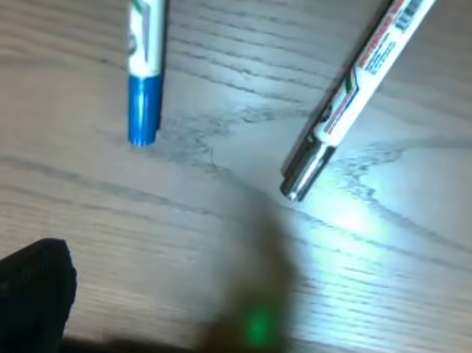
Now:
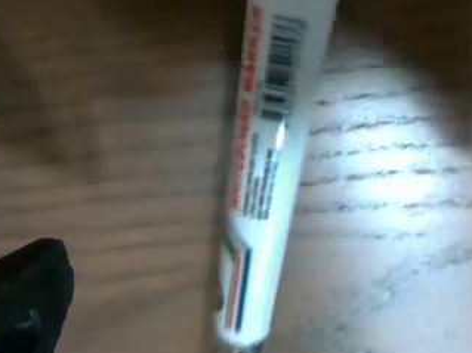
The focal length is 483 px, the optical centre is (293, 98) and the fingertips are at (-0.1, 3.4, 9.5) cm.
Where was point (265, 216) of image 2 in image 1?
[374, 74]
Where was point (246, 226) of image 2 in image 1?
[362, 76]
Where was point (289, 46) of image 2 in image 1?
out of view
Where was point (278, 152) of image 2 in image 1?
[394, 45]
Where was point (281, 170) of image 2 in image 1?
[391, 54]
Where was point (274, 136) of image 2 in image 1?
[395, 36]
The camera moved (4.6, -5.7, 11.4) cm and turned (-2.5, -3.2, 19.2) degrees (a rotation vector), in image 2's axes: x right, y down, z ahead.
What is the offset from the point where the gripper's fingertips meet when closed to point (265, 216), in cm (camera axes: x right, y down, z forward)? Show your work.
In image 1: (374, 74)
Lens distortion: small
Without the rotation = (374, 74) rotated by (2.5, 3.2, -19.2) degrees = (386, 23)
Shift in y = 23 - 216 = -193 px
Pixels from centre = 23 - 98 = -75 px
Depth = (focal length * move down - pixels from centre * move ahead) / shift = (483 * (-5.7) - (-75) * 11.4) / (-193) = (-2753.1 - (-855)) / (-193) = -1898.1 / (-193) = 9.8 cm
Right of the camera = (x - centre x) * depth / focal length = (265 - 293) * 9.8 / 483 = -0.6 cm
Down from the camera = (y - centre y) * depth / focal length = (216 - 98) * 9.8 / 483 = 2.4 cm
Offset = (right, down, depth) - fingertips = (-0.6, 2.4, 9.8) - (-0.1, 3.4, 9.5) = (-0.5, -1.0, 0.3) cm
Between the fingers? maybe
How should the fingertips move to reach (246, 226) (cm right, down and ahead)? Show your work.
In image 1: (362, 76)
Lens distortion: small
Without the rotation = (362, 76) rotated by (2.5, 3.2, -19.2) degrees = (375, 29)
Shift in y = 29 - 226 = -197 px
Pixels from centre = 29 - 98 = -69 px
Depth = (focal length * move down - pixels from centre * move ahead) / shift = (483 * (-5.7) - (-69) * 11.4) / (-197) = (-2753.1 - (-786.6)) / (-197) = -1966.5 / (-197) = 10.0 cm
Right of the camera = (x - centre x) * depth / focal length = (246 - 293) * 10.0 / 483 = -1.0 cm
Down from the camera = (y - centre y) * depth / focal length = (226 - 98) * 10.0 / 483 = 2.7 cm
Offset = (right, down, depth) - fingertips = (-1.0, 2.7, 10.0) - (-0.1, 3.4, 9.5) = (-0.9, -0.7, 0.5) cm
Between the fingers? maybe
